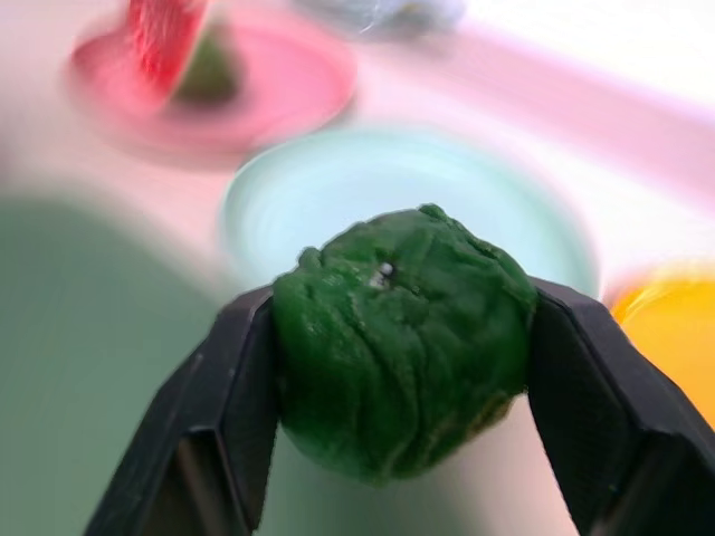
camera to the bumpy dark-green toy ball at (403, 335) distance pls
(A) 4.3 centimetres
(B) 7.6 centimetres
(B) 7.6 centimetres
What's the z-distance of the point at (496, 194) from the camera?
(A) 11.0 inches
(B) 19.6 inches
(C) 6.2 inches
(A) 11.0 inches
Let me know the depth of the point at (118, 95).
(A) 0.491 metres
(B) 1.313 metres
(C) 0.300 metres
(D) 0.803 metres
(C) 0.300 metres
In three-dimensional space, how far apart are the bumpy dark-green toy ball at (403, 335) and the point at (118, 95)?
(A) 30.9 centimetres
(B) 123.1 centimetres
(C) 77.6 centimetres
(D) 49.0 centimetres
(A) 30.9 centimetres
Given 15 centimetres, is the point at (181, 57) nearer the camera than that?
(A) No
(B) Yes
(A) No
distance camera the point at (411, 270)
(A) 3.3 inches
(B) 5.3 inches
(A) 3.3 inches
